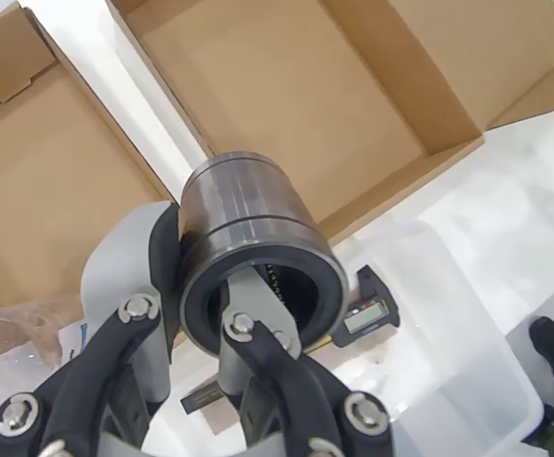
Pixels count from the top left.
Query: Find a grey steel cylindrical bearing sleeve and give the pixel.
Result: (250, 213)
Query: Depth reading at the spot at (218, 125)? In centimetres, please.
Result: 35.5 centimeters.
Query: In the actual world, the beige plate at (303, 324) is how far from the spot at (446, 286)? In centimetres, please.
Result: Not in this picture.
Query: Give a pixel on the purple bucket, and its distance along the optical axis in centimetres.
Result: Not in view.
